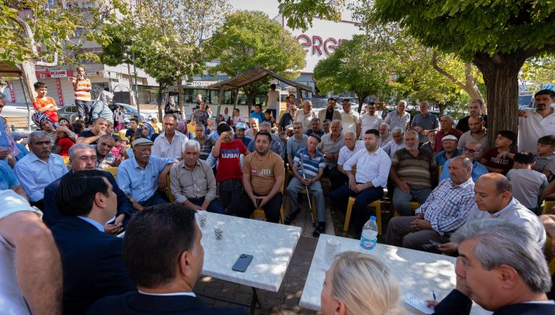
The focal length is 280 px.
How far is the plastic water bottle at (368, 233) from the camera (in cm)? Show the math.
Edge pixels: (373, 215), (366, 249)
Actual size ≈ 31.7 cm
Apparent size = √((373 - 366)² + (249 - 215)²) = 35 px
Distance = focal length × actual size / apparent size = 280 × 31.7 / 35 = 253.6 cm
